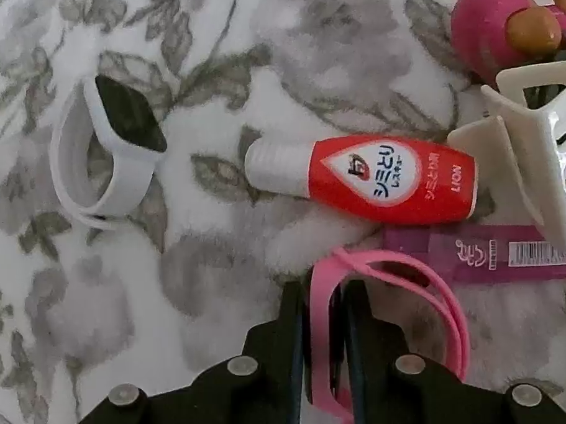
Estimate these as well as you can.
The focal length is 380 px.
Measuring sideways from the red bottle located at 382,179, which edge of the frame, left or right, could a ruler reach in the shortest distance?
right
Panning which way, right or left, would be a mistake if you want the white smartwatch located at 105,108 centred in the shot?
right
If one arm comes in from the left edge of the photo and another from the right, which arm is nearer to the red bottle located at 382,179, right or left?
right
